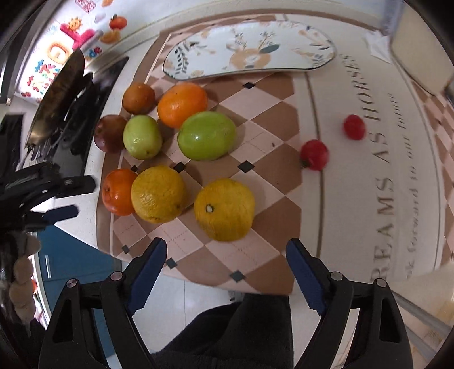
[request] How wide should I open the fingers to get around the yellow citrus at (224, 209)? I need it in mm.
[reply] 53 millimetres
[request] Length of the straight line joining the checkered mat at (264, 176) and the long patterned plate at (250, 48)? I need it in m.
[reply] 0.222 metres
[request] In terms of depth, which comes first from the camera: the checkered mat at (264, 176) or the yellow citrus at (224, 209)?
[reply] the yellow citrus
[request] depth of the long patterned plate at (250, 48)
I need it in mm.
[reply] 215 millimetres
